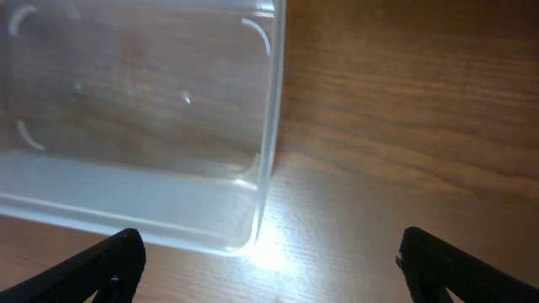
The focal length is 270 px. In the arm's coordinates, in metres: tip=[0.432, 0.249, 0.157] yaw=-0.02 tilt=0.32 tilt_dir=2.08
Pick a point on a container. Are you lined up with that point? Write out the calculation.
Container: pixel (143, 78)
Spot straight below the gripper: (297, 160)
Gap right in the picture ≈ -0.153 m
Gap up in the picture ≈ 0.077 m
Picture right, in the arm's axes = (cos(yaw), sin(yaw)) = (cos(-0.02), sin(-0.02)) = (1.000, -0.020)
Picture up, in the arm's axes = (-sin(yaw), cos(yaw)) = (0.020, 1.000)
Move = gap right × picture right + gap up × picture up = -0.153 × (1.000, -0.020) + 0.077 × (0.020, 1.000) = (-0.151, 0.080) m
Target = tip + move = (0.432, 0.249) + (-0.151, 0.080) = (0.281, 0.329) m
Length of the move = √((-0.151)² + 0.080²) = 0.171 m
Lined up (within 0.02 m)? 0.171 ≥ 0.02, so no
